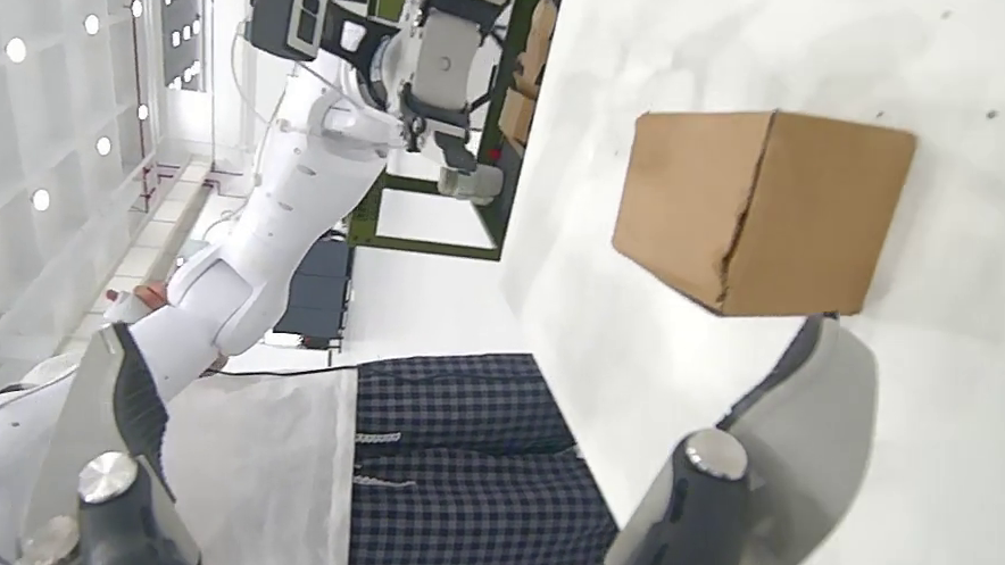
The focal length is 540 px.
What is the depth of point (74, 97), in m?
5.632
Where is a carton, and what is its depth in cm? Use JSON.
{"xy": [762, 213], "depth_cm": 21.7}
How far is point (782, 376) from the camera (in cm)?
9.0
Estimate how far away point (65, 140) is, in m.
5.525
